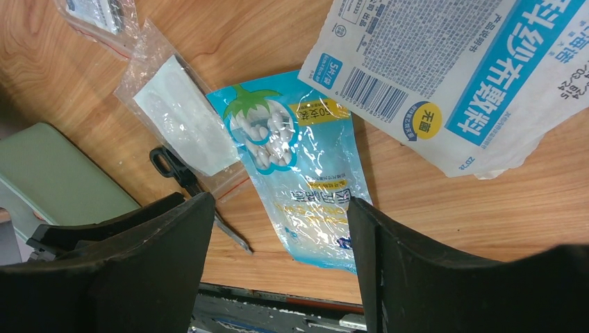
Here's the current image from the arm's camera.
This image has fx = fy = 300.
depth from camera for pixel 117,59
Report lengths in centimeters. It's 24.3 cm away.
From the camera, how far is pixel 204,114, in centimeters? About 22.2 cm from the camera.
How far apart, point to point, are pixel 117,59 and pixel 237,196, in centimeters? About 15.2 cm, straight-line.
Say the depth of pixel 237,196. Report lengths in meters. Maybe 0.271 m.
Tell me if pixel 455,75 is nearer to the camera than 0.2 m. yes
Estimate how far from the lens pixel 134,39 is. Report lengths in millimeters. Its depth is about 215 mm.
